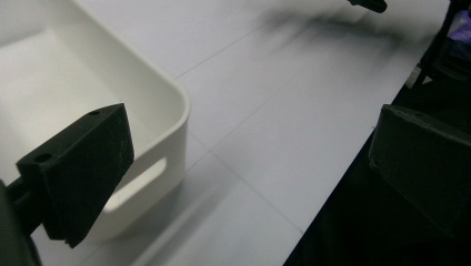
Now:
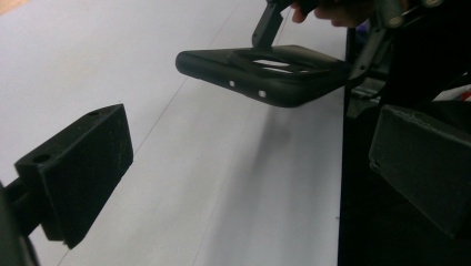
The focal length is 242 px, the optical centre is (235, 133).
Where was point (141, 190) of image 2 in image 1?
[238, 59]
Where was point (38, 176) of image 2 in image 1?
on the gripper
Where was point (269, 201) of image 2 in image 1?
[325, 98]
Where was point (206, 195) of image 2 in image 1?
[280, 78]
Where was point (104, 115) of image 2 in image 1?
on the gripper
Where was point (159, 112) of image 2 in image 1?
[263, 22]
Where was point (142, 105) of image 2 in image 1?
[252, 15]
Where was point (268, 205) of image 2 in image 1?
[323, 100]
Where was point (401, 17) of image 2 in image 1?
out of view
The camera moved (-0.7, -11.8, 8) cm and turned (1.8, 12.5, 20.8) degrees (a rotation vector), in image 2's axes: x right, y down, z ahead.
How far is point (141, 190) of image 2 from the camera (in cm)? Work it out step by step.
Match in image 1: (238, 59)
Lens distortion: small
Without the rotation = (238, 59) rotated by (-1.8, -12.5, -20.8) degrees = (160, 78)
Parallax in y = 78 - 190 = -112 px
Pixels from centre = 78 - 133 = -55 px
Depth = (focal length * move down - pixels from centre * move ahead) / parallax = (242 * (-11.8) - (-55) * 8) / (-112) = (-2855.6 - (-440)) / (-112) = -2415.6 / (-112) = 21.6 cm
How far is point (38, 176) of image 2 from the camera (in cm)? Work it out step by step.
Match in image 1: it moves with the camera, so can't triangulate
Depth ~ 5.3 cm
